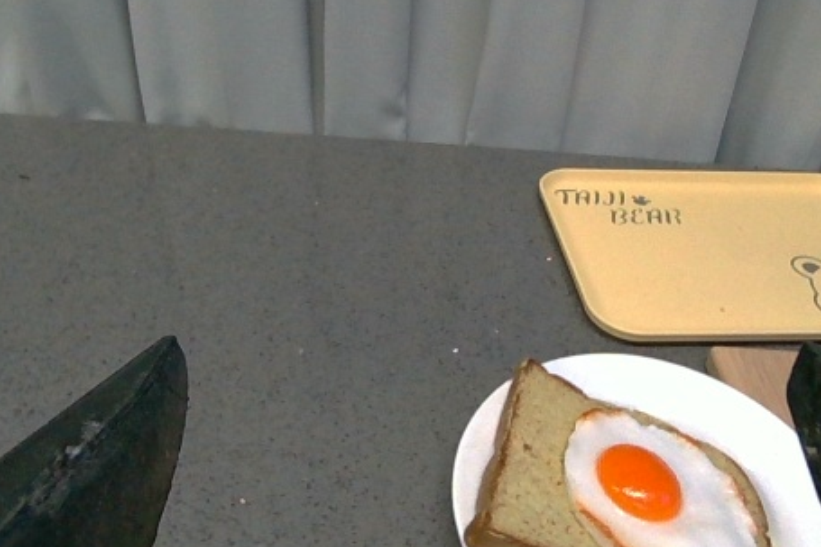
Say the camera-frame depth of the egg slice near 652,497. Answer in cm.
Around 34.1 centimeters
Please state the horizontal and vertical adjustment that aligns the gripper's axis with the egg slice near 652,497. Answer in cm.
10.2 centimeters right, 21.3 centimeters down
